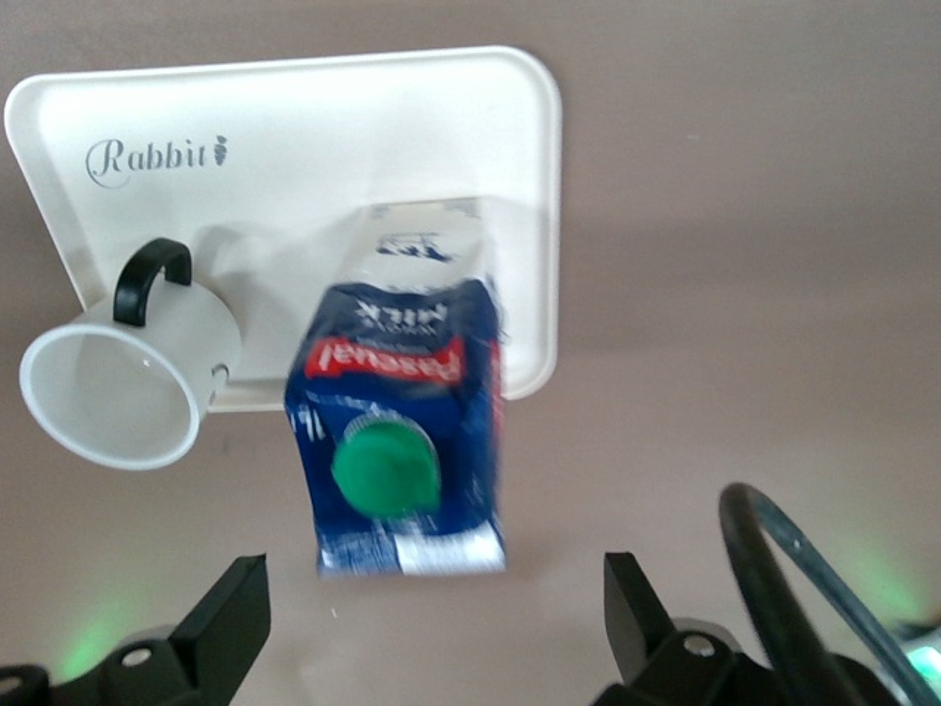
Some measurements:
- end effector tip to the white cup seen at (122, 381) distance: 0.283 meters.
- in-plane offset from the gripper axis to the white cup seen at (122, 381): Left 0.206 meters, then up 0.021 meters.
